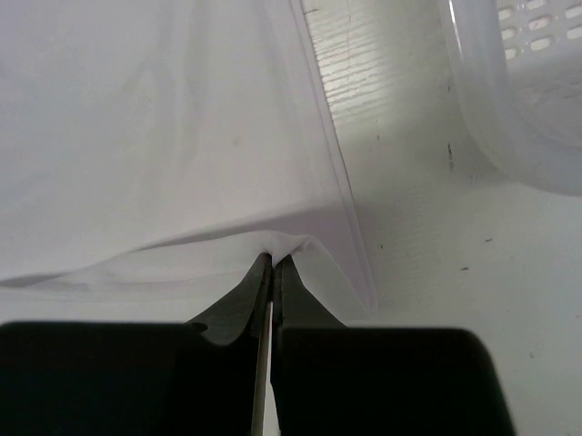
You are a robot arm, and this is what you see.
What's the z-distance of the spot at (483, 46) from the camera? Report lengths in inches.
7
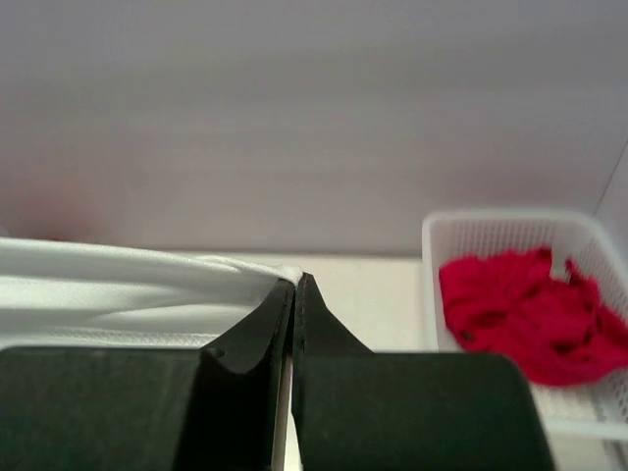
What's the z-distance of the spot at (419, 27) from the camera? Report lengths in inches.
19
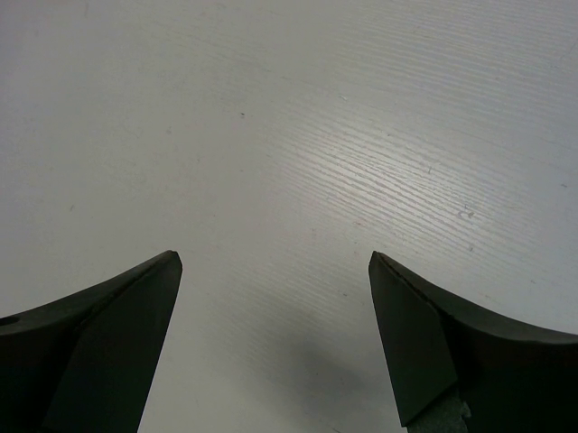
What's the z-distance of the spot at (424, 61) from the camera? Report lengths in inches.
10
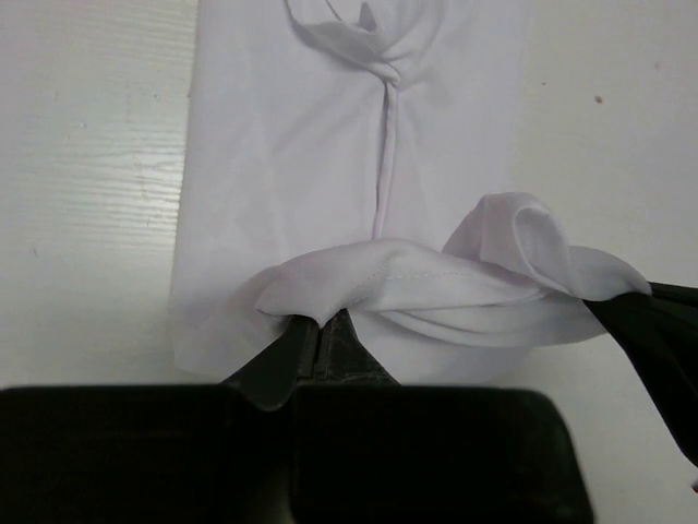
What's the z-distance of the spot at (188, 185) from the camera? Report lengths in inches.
10
